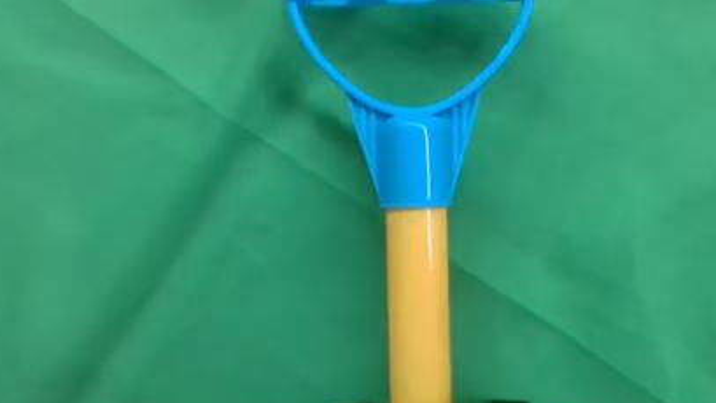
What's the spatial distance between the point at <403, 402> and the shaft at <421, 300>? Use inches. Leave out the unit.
1
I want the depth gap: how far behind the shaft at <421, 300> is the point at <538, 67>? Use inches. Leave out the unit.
3
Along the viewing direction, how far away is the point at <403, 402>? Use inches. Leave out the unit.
8
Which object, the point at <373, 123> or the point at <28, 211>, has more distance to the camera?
point at <28, 211>
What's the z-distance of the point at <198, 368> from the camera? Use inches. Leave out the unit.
11
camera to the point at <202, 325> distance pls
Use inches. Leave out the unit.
11
